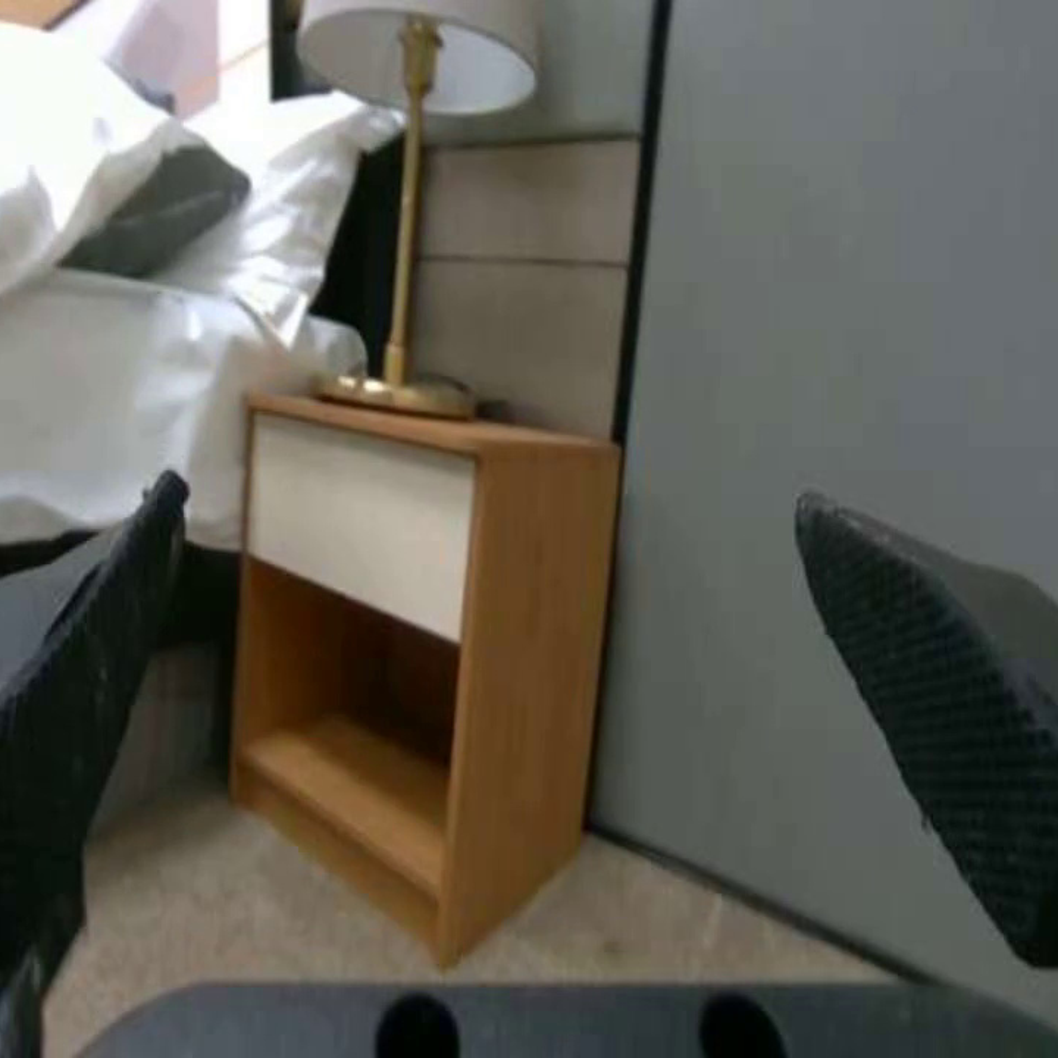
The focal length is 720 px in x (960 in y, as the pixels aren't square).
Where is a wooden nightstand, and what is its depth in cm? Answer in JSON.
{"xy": [426, 560], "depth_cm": 73.5}
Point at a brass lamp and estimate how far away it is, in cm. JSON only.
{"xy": [441, 56], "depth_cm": 92.1}
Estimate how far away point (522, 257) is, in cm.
100.9
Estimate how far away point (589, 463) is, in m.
0.855
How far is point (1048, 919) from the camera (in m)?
0.075
